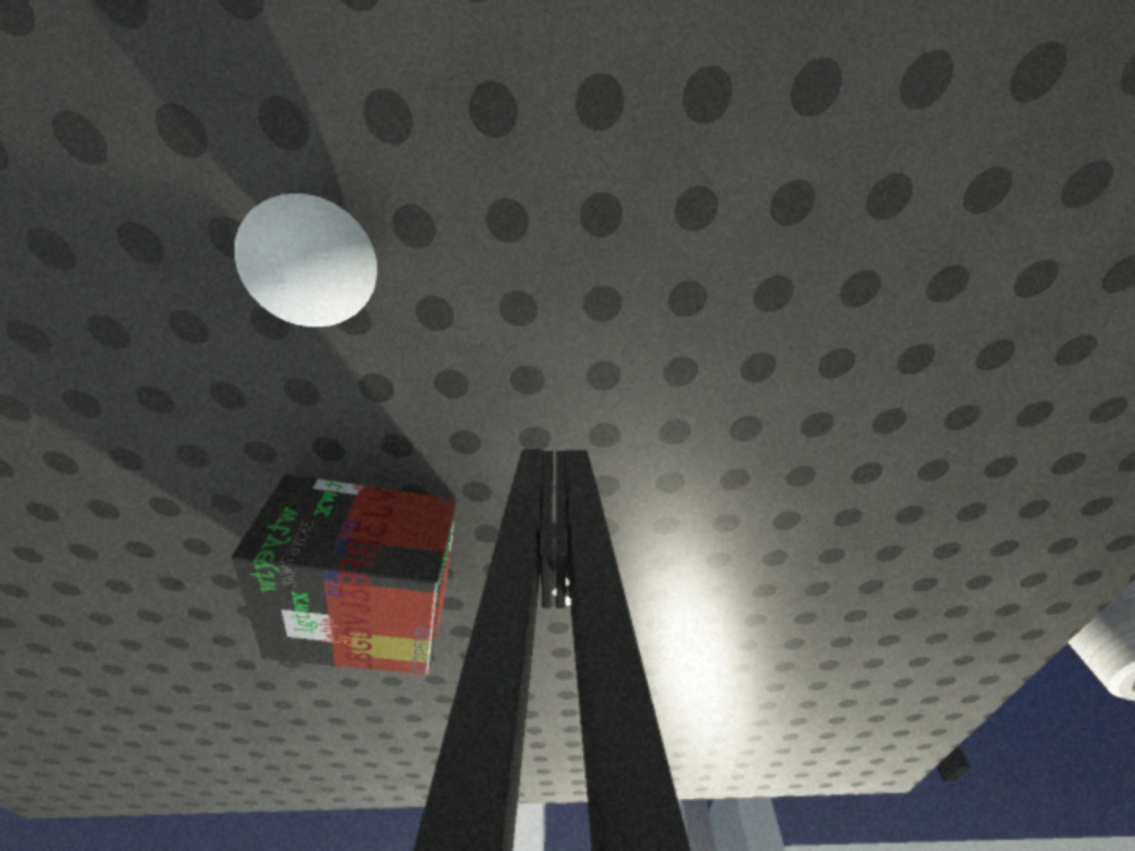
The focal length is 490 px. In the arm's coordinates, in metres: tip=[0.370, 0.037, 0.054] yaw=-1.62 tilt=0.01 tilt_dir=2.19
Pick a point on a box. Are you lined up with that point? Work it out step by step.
Box: pixel (347, 574)
Spot straight below the gripper: (557, 324)
Gap right in the image: about -0.087 m
Gap up in the image: about -0.092 m
Image right, in the arm's axes = (cos(yaw), sin(yaw)) = (cos(-1.62), sin(-1.62)) = (-0.049, -0.999)
Image up, in the arm's axes = (-sin(yaw), cos(yaw)) = (0.999, -0.049)
Move = gap right * image right + gap up * image up = -0.087 * (-0.049, -0.999) + (-0.092) * (0.999, -0.049) = (-0.088, 0.091) m
Goal = tip + move = (0.370, 0.037) + (-0.088, 0.091) = (0.282, 0.128) m
Distance to move = sqrt((-0.088)^2 + 0.091^2) = 0.127 m
Lined up (within 0.02 m)? 0.127 >= 0.02, so no
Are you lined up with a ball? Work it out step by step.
Ball: pixel (305, 259)
Spot straight below the gripper: (557, 324)
Gap right in the image: about -0.071 m
Gap up in the image: about 0.037 m
Image right, in the arm's axes = (cos(yaw), sin(yaw)) = (cos(-1.62), sin(-1.62)) = (-0.049, -0.999)
Image up, in the arm's axes = (-sin(yaw), cos(yaw)) = (0.999, -0.049)
Move = gap right * image right + gap up * image up = -0.071 * (-0.049, -0.999) + 0.037 * (0.999, -0.049) = (0.040, 0.069) m
Goal = tip + move = (0.370, 0.037) + (0.040, 0.069) = (0.410, 0.106) m
Distance to move = sqrt(0.040^2 + 0.069^2) = 0.080 m
Lined up (within 0.02 m)? 0.080 >= 0.02, so no
